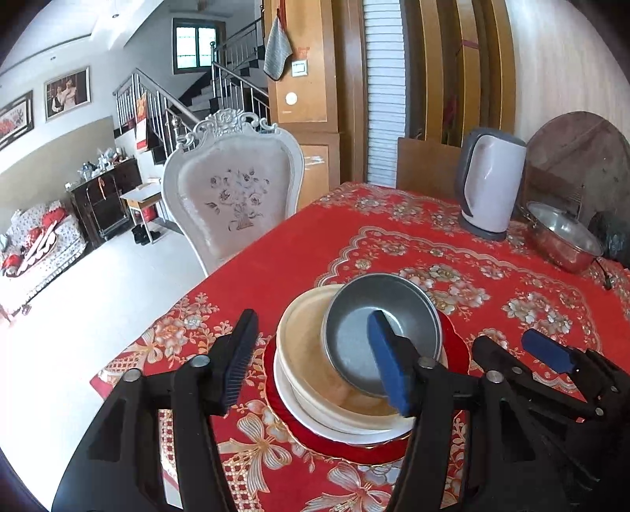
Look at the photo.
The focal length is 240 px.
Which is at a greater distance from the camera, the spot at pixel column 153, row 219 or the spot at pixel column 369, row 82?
spot at pixel column 153, row 219

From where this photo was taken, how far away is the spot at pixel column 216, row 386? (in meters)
0.068

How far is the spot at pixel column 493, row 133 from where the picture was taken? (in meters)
0.339

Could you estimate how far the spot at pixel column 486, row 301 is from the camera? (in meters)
0.305

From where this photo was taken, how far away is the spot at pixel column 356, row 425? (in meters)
0.117

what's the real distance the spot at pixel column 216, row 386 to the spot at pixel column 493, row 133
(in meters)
0.562

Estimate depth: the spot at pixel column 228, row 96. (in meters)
2.757

